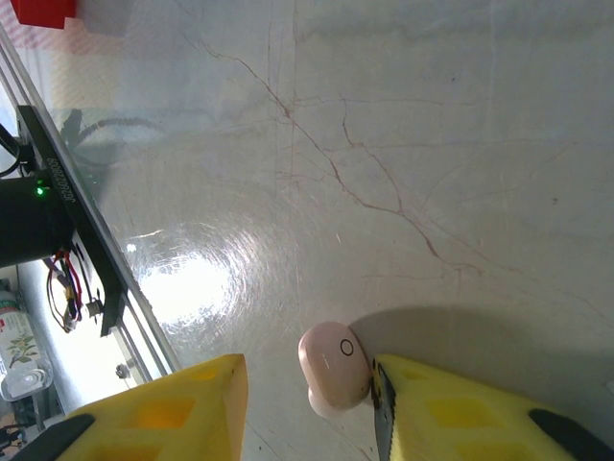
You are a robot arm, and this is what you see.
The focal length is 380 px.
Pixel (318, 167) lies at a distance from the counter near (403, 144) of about 24 mm.
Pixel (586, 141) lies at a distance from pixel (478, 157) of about 16 mm.
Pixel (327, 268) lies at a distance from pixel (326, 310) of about 13 mm.
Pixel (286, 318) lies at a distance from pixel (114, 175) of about 140 mm.
